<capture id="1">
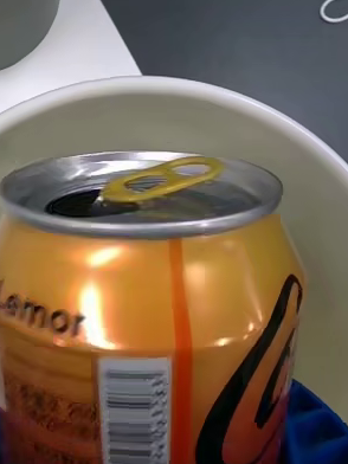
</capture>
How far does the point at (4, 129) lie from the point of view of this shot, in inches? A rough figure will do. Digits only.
7

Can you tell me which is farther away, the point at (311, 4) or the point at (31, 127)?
point at (311, 4)

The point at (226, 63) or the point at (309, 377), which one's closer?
point at (309, 377)

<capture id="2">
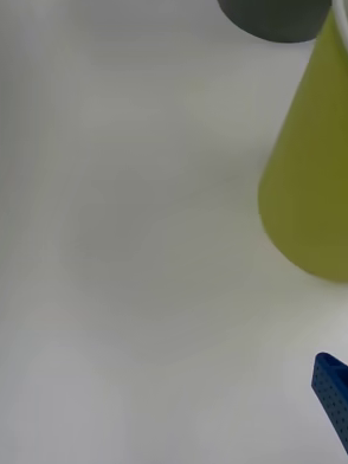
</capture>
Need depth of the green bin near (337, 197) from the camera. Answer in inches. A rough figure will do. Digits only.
13

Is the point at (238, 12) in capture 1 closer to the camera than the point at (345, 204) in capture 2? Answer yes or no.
no

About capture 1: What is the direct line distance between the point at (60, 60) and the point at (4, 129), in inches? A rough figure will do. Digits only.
11

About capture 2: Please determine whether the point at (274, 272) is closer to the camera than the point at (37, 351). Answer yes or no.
no

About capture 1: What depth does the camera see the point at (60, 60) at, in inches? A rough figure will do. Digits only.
16

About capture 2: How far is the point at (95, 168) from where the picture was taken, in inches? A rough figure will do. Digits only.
19

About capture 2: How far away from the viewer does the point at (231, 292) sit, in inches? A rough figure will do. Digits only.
17

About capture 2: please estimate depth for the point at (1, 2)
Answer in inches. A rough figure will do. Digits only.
21

